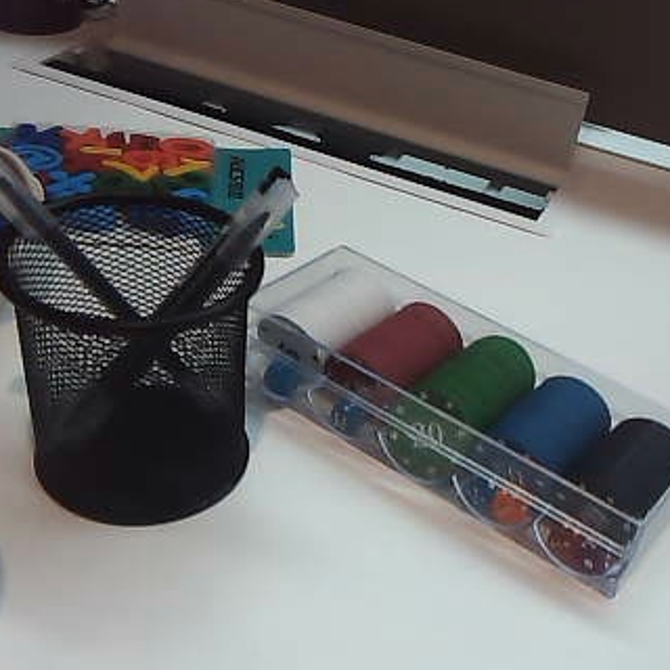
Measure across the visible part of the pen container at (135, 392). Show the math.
Real span ≈ 12.5 cm
Edges: (120, 522), (129, 197)
Span in pixels = √((129 − 120)² + (522 − 197)²) = 325 px
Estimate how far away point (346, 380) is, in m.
0.41
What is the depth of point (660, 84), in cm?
66.3
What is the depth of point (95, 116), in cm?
62.7
